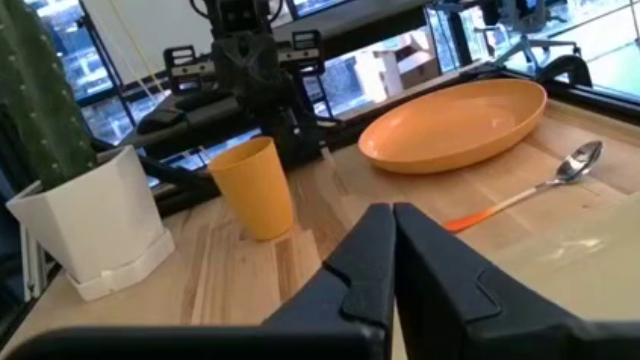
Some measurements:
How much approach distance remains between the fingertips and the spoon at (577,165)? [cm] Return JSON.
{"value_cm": 34.6}

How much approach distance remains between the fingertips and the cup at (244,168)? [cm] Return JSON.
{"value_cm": 38.5}

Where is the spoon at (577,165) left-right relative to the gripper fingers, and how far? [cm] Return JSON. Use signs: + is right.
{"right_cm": 21.2}

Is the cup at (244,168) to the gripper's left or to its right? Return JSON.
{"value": "left"}

